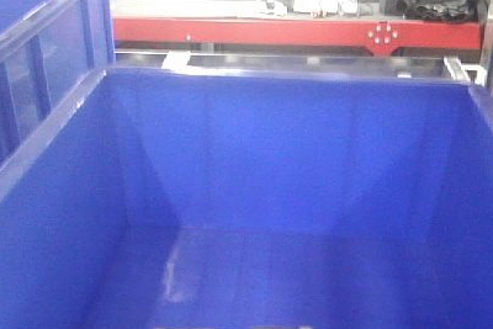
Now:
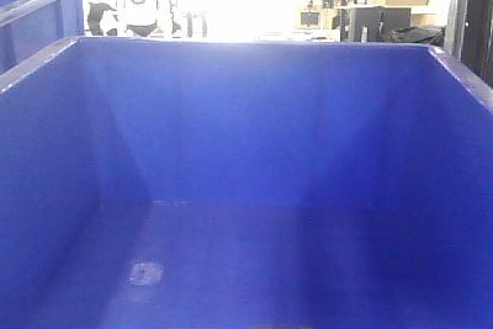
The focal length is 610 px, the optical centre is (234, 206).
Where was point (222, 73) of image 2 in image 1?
[253, 105]
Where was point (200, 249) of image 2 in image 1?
[228, 286]
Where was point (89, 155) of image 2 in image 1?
[118, 185]
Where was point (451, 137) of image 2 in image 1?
[488, 198]
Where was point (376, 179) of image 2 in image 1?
[407, 209]
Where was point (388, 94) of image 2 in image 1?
[423, 128]
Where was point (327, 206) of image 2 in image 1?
[356, 234]
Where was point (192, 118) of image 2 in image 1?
[222, 148]
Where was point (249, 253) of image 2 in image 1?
[277, 291]
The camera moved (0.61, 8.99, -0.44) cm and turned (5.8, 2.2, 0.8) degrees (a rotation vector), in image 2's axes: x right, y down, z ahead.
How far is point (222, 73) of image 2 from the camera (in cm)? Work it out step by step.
Match in image 1: (253, 105)
Lens distortion: small
Corrected for the turn = (253, 105) rotated by (-5.8, -2.2, -0.8) degrees = (229, 168)
Shift in y = 168 - 73 = 95 px
Pixels from centre = 168 - 206 = -38 px
Depth = (focal length * move down - pixels from centre * move ahead) / shift = (610 * 8.99 - (-38) * (-0.44)) / 95 = (5483.9 - 16.72) / 95 = 5467.18 / 95 = 57.5 cm
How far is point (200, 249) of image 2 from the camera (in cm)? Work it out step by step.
Match in image 1: (228, 286)
Lens distortion: small
Corrected for the turn = (228, 286) rotated by (-5.8, -2.2, -0.8) degrees = (206, 350)
Shift in y = 350 - 249 = 101 px
Pixels from centre = 350 - 206 = 144 px
Depth = (focal length * move down - pixels from centre * move ahead) / shift = (610 * 8.99 - 144 * (-0.44)) / 101 = (5483.9 - (-63.36)) / 101 = 5547.26 / 101 = 54.9 cm
